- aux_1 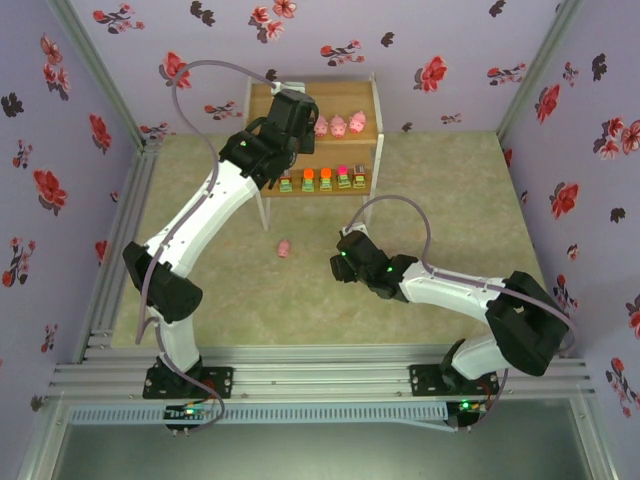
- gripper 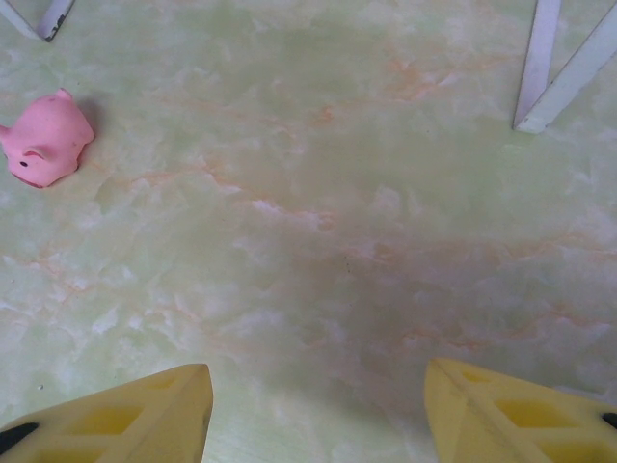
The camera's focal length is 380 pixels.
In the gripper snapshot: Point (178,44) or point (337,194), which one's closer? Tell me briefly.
Point (337,194) is nearer.
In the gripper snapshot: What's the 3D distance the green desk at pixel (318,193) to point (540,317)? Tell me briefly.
~4 in
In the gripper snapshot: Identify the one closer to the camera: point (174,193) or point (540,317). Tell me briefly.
Going with point (540,317).
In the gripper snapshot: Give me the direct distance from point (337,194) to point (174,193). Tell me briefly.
Close to 3 in.
